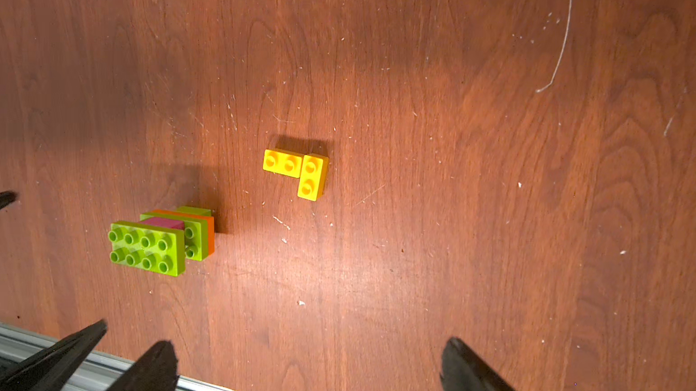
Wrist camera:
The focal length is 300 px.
| left/right shift for the green toy block seen at column 146, row 246 (mm) | left by 137 |
| the green toy block seen at column 146, row 246 distance along gripper axis (mm) | 139 |
| tool tip to the yellow lego brick seen at column 314, row 173 along axis (mm) | 146 |
